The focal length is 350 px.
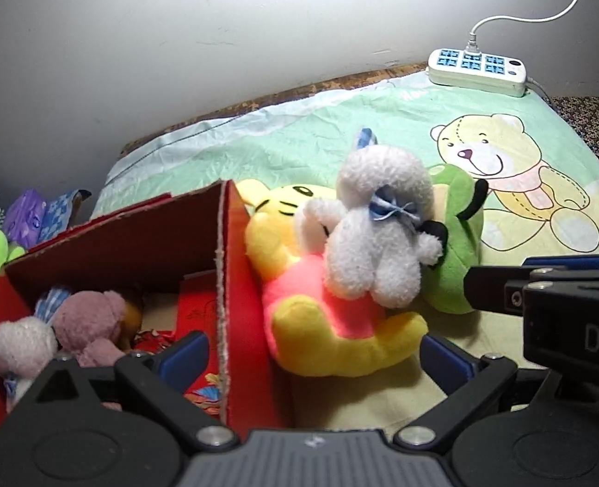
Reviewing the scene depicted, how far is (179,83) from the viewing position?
556mm

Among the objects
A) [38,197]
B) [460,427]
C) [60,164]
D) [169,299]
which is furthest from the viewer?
[60,164]

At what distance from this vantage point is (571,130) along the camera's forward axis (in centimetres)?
36.6

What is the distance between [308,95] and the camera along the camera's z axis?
55.7 cm

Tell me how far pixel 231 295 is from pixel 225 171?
315mm

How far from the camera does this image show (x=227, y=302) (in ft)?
0.602

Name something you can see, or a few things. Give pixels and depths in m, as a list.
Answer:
- red packet [199, 309]: 0.283 m
- pink bear [90, 328]: 0.239 m
- white power strip [476, 71]: 0.444 m
- red cardboard box [233, 268]: 0.206 m
- blue bow [395, 207]: 0.227 m
- pink shirt [354, 316]: 0.230 m

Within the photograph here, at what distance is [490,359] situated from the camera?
8.6cm

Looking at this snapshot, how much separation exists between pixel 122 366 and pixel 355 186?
0.189 meters

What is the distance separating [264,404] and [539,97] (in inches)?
22.98

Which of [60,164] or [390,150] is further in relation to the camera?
[60,164]

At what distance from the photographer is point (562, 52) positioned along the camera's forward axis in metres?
0.519

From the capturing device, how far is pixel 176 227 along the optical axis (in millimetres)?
270

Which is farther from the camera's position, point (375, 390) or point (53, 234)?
point (53, 234)

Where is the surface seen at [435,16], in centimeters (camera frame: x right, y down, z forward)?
(23.9, -41.5, 49.1)

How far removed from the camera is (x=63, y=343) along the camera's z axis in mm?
234

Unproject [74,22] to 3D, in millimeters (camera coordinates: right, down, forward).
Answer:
(-401, -386, 412)

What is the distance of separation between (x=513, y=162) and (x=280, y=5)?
431 mm
